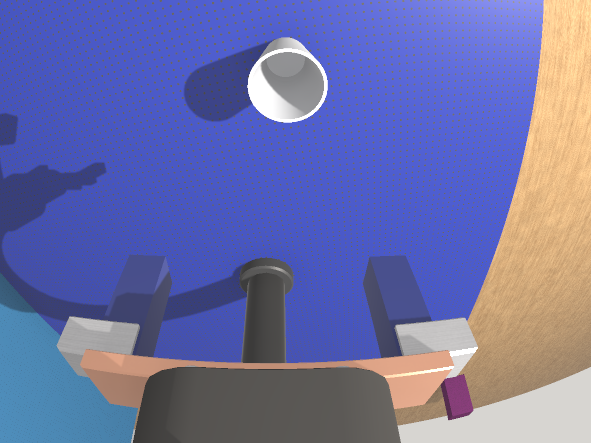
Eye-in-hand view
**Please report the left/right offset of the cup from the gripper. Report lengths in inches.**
Taken left-right from the claw, the cup is located 0.8 inches right.

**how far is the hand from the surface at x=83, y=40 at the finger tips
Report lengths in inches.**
The surface at x=83, y=40 sits 14.7 inches from the gripper's fingertips.

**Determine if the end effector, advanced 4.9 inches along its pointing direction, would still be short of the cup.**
yep

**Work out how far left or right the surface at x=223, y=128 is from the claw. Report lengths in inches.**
Compared with the fingertips, the surface at x=223, y=128 sits off to the side by 2.1 inches left.

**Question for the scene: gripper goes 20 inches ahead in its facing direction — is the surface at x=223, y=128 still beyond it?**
nope

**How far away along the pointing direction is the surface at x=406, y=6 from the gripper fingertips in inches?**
The forward distance from the fingertips along the approach axis to the surface at x=406, y=6 is 11.4 inches.

